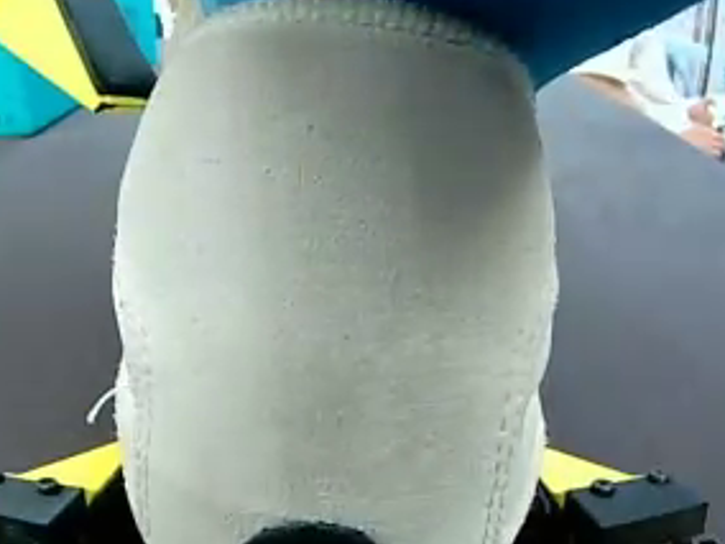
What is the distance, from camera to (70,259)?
234 millimetres

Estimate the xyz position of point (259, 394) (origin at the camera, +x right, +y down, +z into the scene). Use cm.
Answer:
(-1.1, 1.3, 5.6)

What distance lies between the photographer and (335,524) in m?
0.057

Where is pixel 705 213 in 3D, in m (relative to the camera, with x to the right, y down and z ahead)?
(0.247, -0.038, 0.329)

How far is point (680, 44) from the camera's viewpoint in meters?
2.092

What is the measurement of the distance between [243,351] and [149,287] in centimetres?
1.4

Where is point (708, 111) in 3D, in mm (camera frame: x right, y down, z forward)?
(935, -411, 1186)

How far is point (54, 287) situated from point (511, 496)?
0.217 m

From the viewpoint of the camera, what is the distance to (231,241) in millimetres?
55

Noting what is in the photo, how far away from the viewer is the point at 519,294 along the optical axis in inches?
2.38

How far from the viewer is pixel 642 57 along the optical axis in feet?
3.433

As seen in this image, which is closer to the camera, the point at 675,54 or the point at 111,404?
the point at 111,404

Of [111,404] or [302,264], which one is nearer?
[302,264]

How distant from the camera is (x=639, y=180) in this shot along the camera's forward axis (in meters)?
0.372

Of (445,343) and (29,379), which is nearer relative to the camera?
(445,343)

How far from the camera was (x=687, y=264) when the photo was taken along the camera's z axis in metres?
0.264

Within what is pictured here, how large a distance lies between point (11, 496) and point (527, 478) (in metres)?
0.072

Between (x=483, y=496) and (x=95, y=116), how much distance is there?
50.2 cm

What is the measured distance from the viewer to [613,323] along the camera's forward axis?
0.707 ft

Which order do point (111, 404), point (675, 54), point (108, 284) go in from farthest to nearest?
point (675, 54) > point (108, 284) > point (111, 404)

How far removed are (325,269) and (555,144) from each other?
1.397 feet

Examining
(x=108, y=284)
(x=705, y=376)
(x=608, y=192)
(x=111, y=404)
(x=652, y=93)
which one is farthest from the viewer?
(x=652, y=93)
